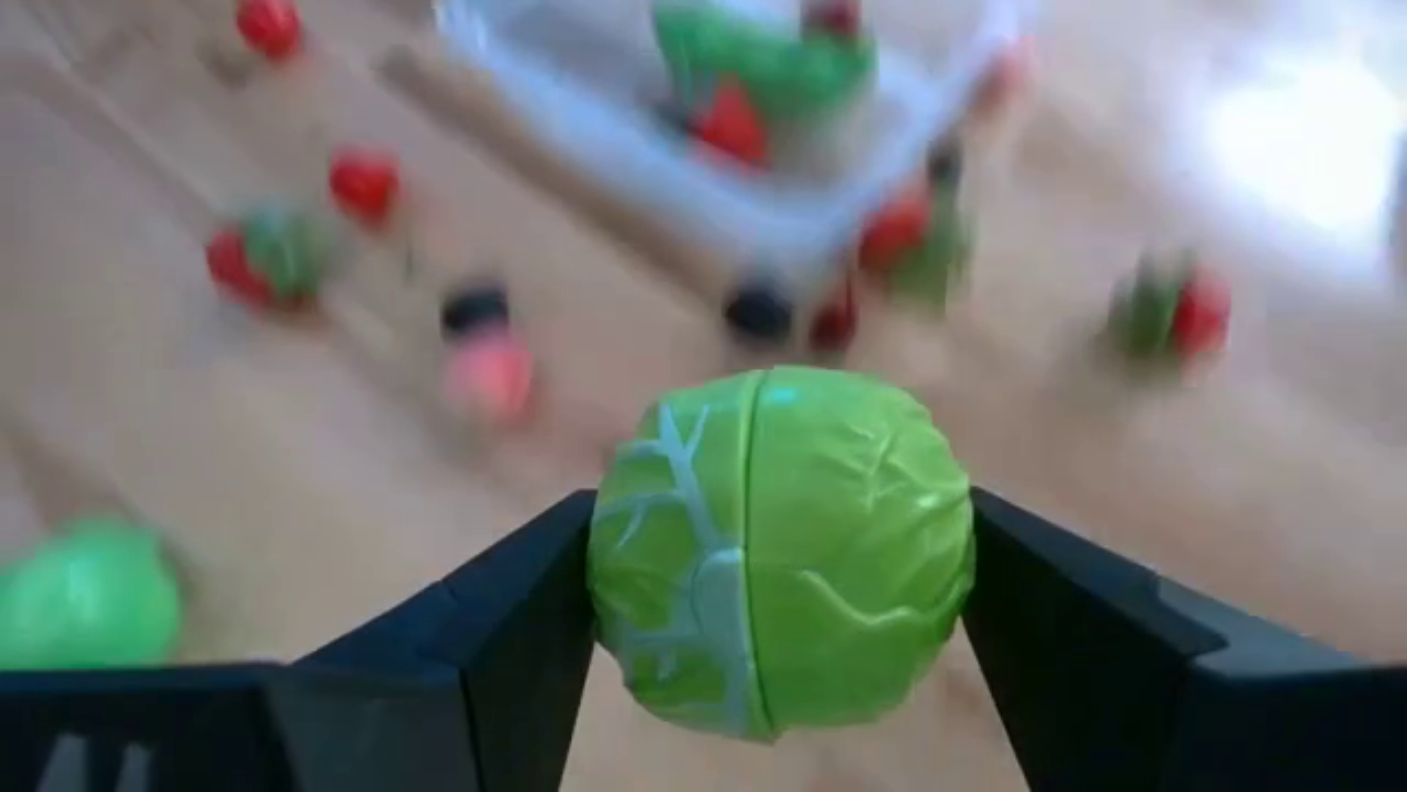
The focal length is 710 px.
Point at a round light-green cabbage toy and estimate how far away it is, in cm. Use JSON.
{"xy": [779, 557], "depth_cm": 7.9}
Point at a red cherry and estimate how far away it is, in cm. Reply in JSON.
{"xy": [271, 45], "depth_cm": 31.2}
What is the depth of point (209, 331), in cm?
27.2
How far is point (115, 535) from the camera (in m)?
0.223
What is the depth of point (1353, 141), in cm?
28.6
